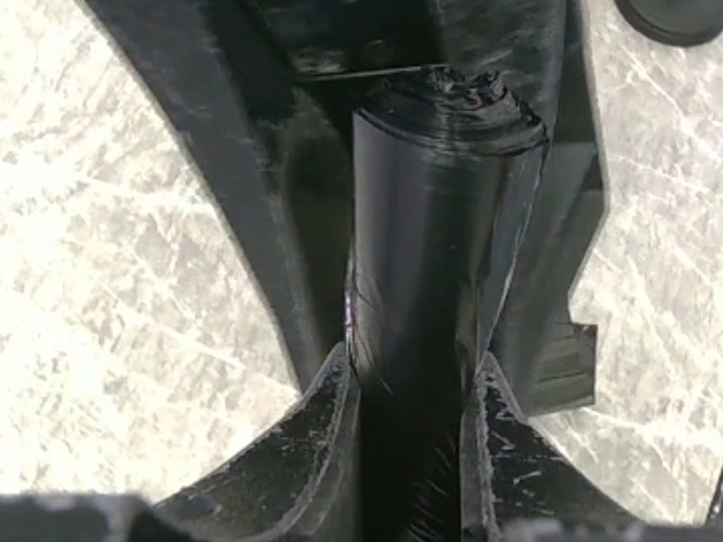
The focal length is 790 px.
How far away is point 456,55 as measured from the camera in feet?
0.429

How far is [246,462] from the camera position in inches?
3.53

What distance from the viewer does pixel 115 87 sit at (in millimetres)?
628

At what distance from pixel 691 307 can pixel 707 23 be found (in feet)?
0.857

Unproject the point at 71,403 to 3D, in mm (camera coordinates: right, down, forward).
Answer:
(-188, 87, 541)

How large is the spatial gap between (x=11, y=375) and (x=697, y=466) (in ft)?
1.545

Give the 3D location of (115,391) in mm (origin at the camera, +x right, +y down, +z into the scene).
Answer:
(-161, 80, 544)

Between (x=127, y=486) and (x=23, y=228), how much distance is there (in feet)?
0.655

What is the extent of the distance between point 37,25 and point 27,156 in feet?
0.382

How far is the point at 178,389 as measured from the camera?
0.545 meters

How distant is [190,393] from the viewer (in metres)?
0.545

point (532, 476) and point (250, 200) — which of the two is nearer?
point (532, 476)

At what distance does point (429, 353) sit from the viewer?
0.110 meters

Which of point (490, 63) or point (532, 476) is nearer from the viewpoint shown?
point (532, 476)

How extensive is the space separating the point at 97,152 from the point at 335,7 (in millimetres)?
502

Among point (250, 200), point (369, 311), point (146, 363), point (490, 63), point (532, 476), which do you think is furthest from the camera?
point (146, 363)

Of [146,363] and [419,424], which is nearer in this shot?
[419,424]

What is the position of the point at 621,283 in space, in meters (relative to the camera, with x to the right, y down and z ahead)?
(0.197, 0.009, 0.579)

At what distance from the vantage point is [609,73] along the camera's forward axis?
64.7 cm

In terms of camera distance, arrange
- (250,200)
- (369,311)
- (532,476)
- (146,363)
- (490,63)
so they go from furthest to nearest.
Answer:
1. (146,363)
2. (250,200)
3. (490,63)
4. (369,311)
5. (532,476)

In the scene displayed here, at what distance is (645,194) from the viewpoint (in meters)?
0.606

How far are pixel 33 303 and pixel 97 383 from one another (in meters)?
0.074

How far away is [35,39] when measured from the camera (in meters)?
0.642
